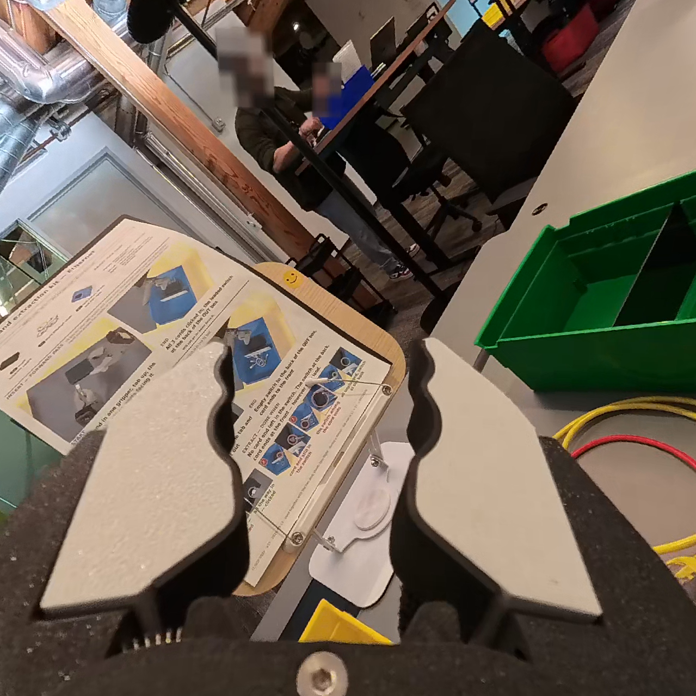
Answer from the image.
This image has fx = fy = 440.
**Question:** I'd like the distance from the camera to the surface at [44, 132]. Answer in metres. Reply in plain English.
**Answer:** Estimated at 3.56 m.

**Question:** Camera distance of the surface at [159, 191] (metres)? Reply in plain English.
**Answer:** Its depth is about 4.06 m.

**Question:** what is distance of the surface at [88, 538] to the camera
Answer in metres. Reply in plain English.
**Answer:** Somewhere near 0.06 m.

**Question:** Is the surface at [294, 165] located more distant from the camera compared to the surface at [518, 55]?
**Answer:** Yes.

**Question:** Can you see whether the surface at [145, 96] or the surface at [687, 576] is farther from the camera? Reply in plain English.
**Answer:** The surface at [145, 96], by depth.

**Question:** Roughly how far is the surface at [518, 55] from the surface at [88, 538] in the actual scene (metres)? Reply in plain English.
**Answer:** Looks like 1.87 m.

